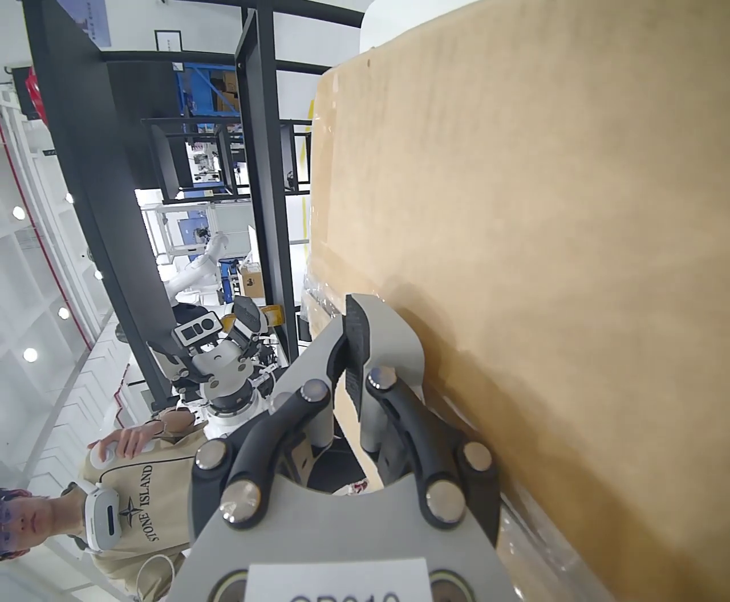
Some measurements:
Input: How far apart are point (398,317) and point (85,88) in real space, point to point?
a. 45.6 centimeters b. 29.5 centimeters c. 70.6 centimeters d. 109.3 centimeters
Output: c
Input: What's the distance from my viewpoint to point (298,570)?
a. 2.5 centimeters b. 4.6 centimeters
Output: b
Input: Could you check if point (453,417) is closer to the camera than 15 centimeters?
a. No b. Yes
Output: b
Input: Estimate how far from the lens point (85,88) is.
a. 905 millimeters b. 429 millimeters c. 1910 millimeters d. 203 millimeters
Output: b
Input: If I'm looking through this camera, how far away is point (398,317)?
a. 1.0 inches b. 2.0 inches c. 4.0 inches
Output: c
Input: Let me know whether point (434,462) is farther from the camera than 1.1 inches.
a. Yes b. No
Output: a
